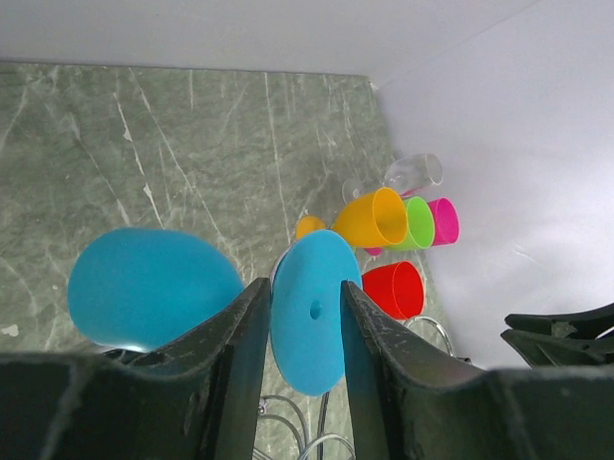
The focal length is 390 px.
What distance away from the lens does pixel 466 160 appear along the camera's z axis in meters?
0.850

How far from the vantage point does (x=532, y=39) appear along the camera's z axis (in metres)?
0.720

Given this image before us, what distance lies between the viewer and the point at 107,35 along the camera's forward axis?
0.436 m

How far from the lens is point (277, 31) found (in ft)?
1.810

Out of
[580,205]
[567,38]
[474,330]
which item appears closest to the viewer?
[567,38]

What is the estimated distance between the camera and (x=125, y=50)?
477mm

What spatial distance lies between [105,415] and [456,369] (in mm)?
55

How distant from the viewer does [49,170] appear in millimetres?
418

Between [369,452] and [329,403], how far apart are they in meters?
0.590

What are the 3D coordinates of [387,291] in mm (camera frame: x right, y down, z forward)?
(109, 84, 530)

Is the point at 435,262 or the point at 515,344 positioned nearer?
the point at 515,344

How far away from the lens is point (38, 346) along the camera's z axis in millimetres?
382

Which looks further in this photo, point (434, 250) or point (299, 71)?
point (434, 250)

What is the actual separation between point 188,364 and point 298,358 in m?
0.109

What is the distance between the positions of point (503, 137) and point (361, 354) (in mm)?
828

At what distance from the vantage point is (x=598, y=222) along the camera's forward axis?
72.2 centimetres

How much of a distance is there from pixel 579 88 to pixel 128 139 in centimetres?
75.3

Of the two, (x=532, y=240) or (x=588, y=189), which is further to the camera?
(x=532, y=240)

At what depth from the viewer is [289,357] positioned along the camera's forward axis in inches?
6.65

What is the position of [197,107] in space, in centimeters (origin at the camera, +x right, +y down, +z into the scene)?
(-15.8, -17.9, 56.7)

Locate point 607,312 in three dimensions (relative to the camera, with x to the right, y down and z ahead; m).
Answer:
(0.331, 0.091, 0.422)

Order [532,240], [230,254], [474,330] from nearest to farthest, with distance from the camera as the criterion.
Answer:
[230,254] < [532,240] < [474,330]

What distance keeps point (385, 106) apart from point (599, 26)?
42.1 cm
